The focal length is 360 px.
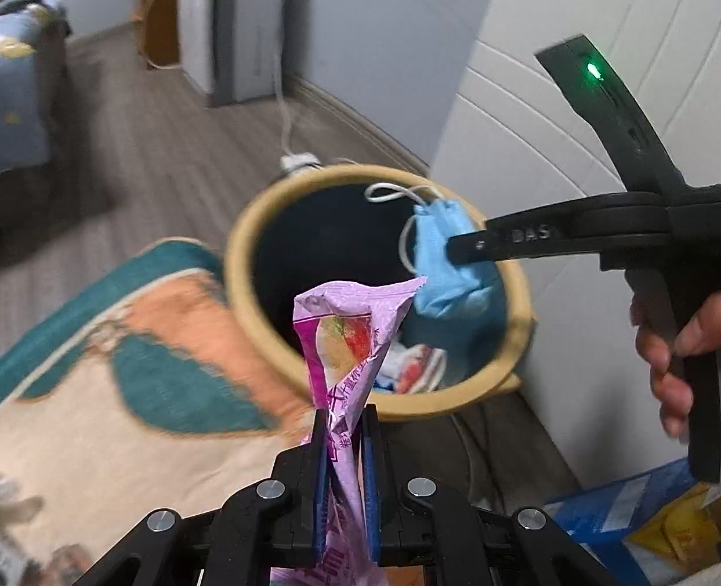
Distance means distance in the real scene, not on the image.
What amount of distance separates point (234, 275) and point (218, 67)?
95.4cm

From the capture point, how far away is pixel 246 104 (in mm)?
973

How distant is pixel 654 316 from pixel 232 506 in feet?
0.56

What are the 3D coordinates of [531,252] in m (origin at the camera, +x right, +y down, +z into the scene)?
(0.071, -0.018, 0.137)

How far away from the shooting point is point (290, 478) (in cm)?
7.7

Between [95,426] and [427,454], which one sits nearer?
[95,426]

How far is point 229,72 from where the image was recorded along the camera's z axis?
884mm

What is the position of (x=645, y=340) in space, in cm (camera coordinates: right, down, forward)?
(12.9, 1.7, 12.3)

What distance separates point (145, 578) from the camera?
0.04 m

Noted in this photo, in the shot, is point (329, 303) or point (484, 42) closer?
point (329, 303)

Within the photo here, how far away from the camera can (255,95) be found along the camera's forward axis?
1.00m

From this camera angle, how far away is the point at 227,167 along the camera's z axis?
2.492ft

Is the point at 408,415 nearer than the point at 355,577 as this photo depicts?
No

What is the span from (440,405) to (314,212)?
230 millimetres

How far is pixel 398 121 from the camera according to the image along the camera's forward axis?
759mm

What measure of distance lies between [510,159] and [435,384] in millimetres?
302

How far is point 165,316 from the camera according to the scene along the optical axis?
24.5cm

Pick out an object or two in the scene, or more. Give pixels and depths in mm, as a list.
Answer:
- pink wrapper [348, 355]: 115 mm
- rug [127, 413]: 202 mm
- mask [444, 262]: 231 mm
- bin [255, 320]: 233 mm
